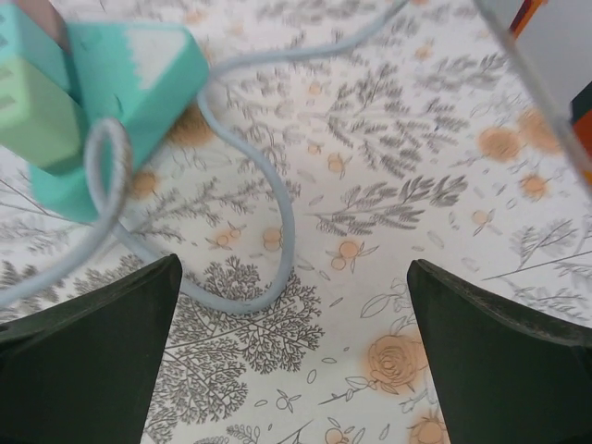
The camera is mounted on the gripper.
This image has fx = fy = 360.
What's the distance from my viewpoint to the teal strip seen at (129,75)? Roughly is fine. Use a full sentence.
The camera sees the teal strip seen at (129,75) at a depth of 218 millimeters.
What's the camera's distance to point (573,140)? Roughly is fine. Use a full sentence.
From where the picture was taken, point (573,140) is about 298 millimeters away.
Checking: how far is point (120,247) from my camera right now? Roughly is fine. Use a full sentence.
The estimated depth of point (120,247) from the camera is 219 millimeters.
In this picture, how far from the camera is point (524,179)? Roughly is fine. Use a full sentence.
Along the camera's viewing axis, point (524,179) is 249 millimeters out.
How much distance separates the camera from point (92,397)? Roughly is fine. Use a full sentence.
From where the picture was taken, point (92,397) is about 87 millimeters away.
